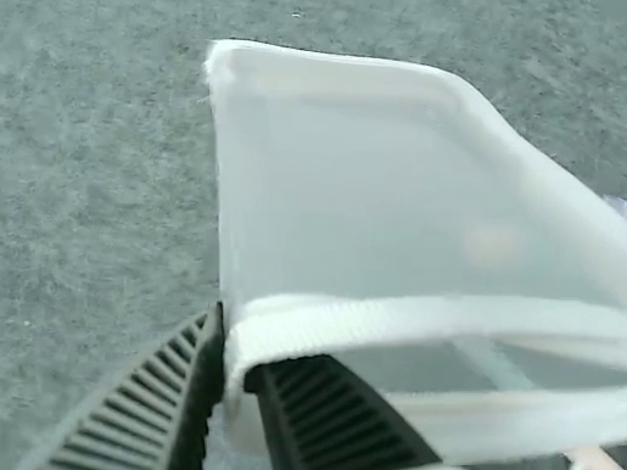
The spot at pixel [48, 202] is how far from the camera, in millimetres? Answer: 233 millimetres
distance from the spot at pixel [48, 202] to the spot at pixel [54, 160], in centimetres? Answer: 2.2 centimetres
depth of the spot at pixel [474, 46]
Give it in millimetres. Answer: 302 millimetres
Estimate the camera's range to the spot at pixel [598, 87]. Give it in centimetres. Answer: 29.8 centimetres
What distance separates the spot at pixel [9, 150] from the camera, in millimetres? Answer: 242 millimetres
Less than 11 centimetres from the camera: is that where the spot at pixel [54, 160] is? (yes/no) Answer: no
